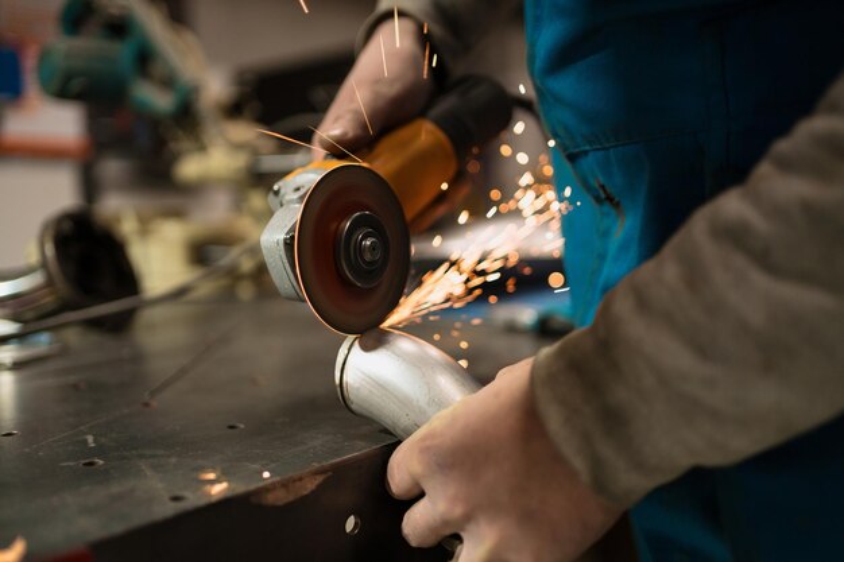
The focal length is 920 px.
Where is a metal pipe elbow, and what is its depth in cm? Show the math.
Pixel: (398, 379)
Edge pixels: (335, 368), (475, 391)
Size in the image = √((475 − 335)² + (391 − 368)²) = 142 px
True size ≈ 10.1 cm
Depth = focal length × true size ÷ size in the image = 920 × 10.1 ÷ 142 = 65.4 cm
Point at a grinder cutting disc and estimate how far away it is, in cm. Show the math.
Pixel: (352, 248)
Edge pixels: (351, 165), (353, 333)
Size in the image = √((353 − 351)² + (333 − 165)²) = 168 px
True size ≈ 12.5 cm
Depth = focal length × true size ÷ size in the image = 920 × 12.5 ÷ 168 = 68.5 cm
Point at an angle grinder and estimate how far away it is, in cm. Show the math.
Pixel: (374, 208)
Edge pixels: (287, 297), (492, 81)
Size in the image = √((492 − 287)² + (297 − 81)²) = 298 px
True size ≈ 22.4 cm
Depth = focal length × true size ÷ size in the image = 920 × 22.4 ÷ 298 = 69.2 cm
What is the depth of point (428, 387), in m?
0.641
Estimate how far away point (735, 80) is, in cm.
57.3
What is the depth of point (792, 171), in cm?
46.6
